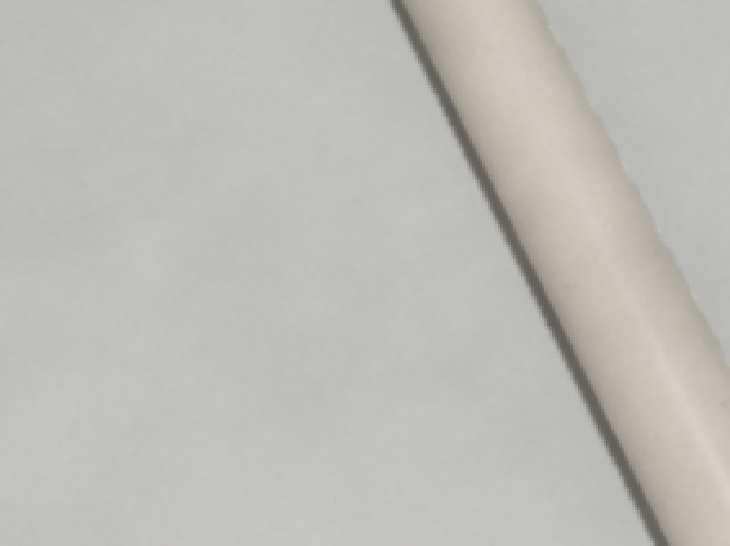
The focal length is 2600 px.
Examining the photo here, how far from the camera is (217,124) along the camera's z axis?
0.547 metres

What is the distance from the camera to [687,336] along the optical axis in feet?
1.559

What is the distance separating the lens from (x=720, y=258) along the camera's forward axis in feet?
1.674

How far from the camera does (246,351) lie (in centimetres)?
51.7
